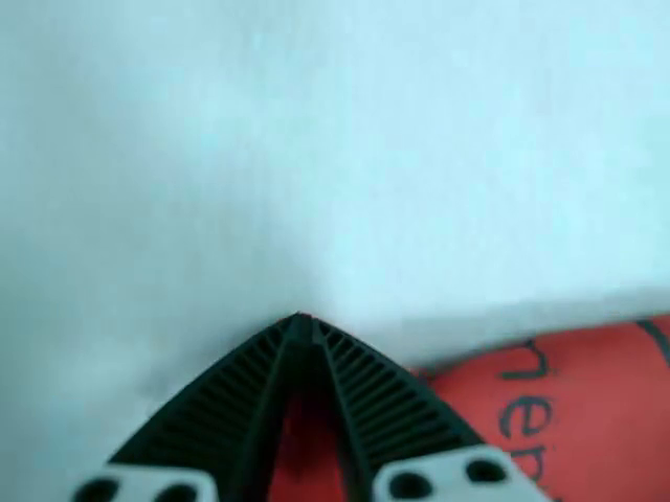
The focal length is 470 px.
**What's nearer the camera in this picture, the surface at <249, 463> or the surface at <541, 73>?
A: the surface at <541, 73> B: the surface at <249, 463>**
B

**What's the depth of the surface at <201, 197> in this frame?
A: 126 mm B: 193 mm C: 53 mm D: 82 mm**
A

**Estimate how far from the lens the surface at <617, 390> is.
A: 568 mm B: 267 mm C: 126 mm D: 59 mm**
C

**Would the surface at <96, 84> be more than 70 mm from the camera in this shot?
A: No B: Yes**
B

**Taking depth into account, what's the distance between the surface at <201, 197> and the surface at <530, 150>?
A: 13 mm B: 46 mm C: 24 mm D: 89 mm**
D

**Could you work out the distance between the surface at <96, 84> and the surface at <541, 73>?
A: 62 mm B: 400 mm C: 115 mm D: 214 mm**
C

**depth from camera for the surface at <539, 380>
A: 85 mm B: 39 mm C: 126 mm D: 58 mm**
C

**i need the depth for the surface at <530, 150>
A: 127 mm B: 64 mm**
A

